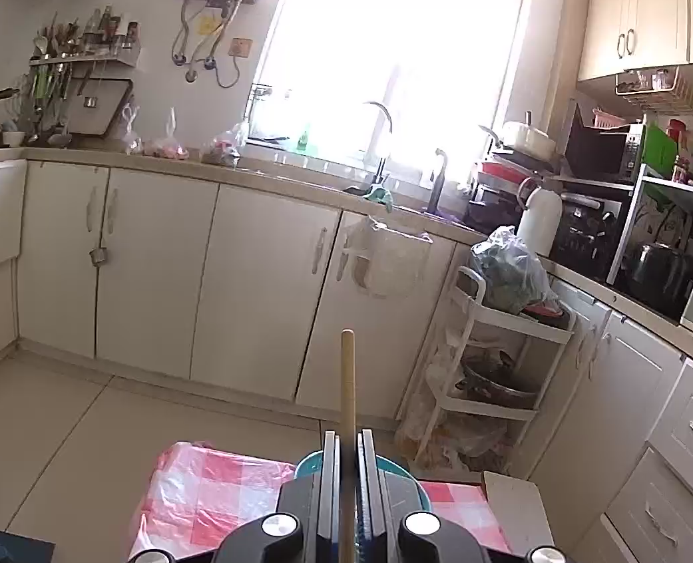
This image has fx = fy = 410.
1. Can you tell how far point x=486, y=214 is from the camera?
1.60 m
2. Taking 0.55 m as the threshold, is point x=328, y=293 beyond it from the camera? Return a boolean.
true
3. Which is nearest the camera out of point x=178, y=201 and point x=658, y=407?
point x=658, y=407
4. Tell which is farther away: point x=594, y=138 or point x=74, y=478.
point x=594, y=138
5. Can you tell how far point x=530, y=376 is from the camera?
1.25 m
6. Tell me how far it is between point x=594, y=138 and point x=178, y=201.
1.65 m
